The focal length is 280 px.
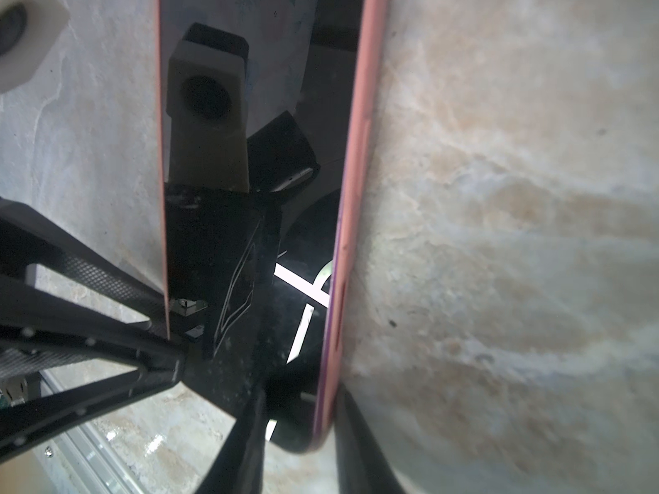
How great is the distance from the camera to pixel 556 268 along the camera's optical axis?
6.8 centimetres

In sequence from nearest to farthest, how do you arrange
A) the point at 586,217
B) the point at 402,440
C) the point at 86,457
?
the point at 586,217
the point at 402,440
the point at 86,457

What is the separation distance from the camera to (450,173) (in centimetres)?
7.2

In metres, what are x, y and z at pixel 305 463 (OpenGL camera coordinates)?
(-0.010, -0.080, -0.110)

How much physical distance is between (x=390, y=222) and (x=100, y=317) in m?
0.09

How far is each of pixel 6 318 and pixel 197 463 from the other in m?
0.12

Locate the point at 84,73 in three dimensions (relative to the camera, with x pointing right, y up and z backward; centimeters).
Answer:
(-11.9, 7.9, -12.3)

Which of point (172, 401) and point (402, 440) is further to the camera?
point (172, 401)

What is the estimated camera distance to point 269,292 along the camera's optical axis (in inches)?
3.73

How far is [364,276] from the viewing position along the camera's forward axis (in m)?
0.09

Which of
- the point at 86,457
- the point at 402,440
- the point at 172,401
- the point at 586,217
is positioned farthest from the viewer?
the point at 86,457

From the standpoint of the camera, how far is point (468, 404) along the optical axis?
0.266 feet

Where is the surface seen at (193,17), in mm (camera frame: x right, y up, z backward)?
(-43, 68, -84)

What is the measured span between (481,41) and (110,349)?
128 millimetres

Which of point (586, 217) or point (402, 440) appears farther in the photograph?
point (402, 440)

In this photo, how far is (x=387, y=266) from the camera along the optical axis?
0.272 feet

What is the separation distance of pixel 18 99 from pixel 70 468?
284mm

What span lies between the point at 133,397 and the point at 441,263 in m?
0.11

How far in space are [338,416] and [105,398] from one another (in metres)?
0.08

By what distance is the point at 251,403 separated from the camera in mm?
83

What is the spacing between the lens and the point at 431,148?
0.239ft

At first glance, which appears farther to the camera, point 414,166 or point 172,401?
point 172,401

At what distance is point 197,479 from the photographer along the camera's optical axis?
0.476 ft
